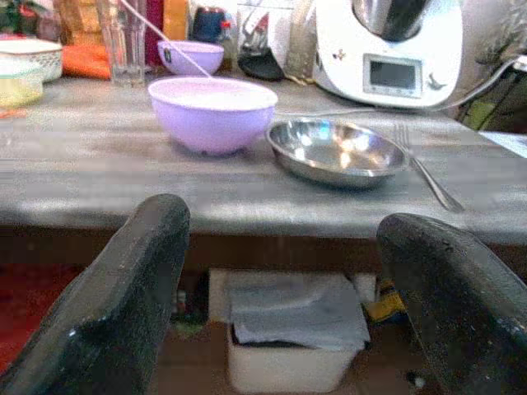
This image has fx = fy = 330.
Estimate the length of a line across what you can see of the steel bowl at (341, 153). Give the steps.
Real size ≈ 14.6 cm
Edge pixels: (272, 146), (408, 161)
Size in the image = √((408 - 272)² + (161 - 146)²) = 137 px
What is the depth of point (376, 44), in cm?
64.6
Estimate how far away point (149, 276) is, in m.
0.068
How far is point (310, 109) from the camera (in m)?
0.596
